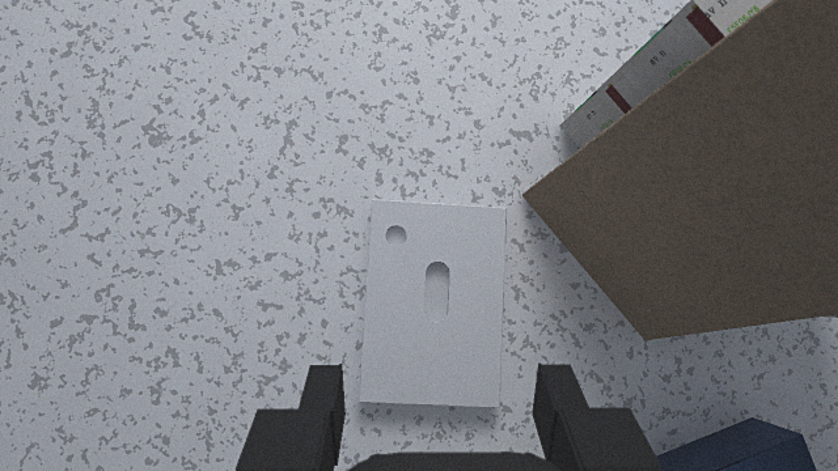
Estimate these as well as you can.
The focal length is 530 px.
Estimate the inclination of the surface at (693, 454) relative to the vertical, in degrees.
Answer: 0
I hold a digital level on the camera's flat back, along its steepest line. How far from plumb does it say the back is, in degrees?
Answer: 83
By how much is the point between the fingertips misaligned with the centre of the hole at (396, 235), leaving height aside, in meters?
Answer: 0.058
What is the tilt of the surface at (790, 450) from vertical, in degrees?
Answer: 90
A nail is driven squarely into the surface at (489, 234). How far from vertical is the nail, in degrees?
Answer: 0
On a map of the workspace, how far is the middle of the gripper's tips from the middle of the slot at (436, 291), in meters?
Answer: 0.032
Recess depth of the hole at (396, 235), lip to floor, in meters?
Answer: 0.003
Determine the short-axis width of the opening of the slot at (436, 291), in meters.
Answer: 0.011
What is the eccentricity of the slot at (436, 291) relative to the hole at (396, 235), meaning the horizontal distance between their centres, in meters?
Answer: 0.031
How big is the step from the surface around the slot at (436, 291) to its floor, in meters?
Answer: 0.004
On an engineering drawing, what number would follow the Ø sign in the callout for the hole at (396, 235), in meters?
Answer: 0.009
